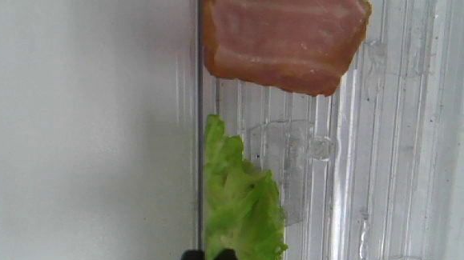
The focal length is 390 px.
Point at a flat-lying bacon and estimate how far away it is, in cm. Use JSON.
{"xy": [296, 46], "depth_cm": 17.2}
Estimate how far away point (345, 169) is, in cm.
19.2
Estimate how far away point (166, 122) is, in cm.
17.4
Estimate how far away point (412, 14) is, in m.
0.18
